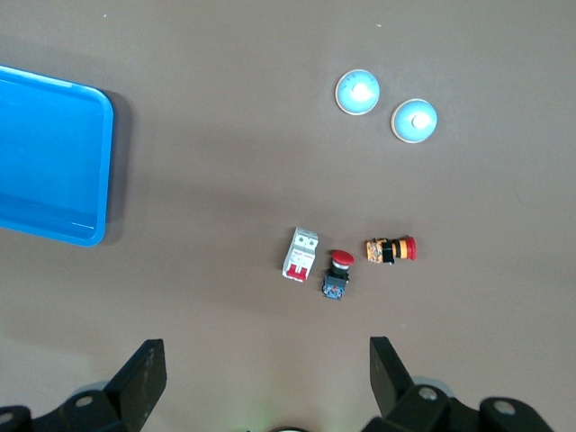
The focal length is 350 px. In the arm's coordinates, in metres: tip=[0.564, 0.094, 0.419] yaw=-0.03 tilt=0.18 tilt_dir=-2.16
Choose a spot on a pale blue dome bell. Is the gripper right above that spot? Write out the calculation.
Pale blue dome bell: pixel (356, 87)
Where the gripper would land: (305, 185)
Error right in the picture ~ 0.075 m
Error up in the picture ~ 0.146 m
Picture right, in the arm's axes = (cos(yaw), sin(yaw)) = (cos(-0.03), sin(-0.03)) = (1.000, -0.030)
Picture up, in the arm's axes = (-sin(yaw), cos(yaw)) = (0.030, 1.000)
Move = error right * picture right + error up * picture up = 0.075 * (1.000, -0.030) + 0.146 * (0.030, 1.000) = (0.079, 0.144) m
Target = tip + move = (0.564, 0.094) + (0.079, 0.144) = (0.643, 0.238) m
Distance to move = sqrt(0.079**2 + 0.144**2) = 0.164 m
Lined up (within 0.02 m)? 0.164 >= 0.02, so no
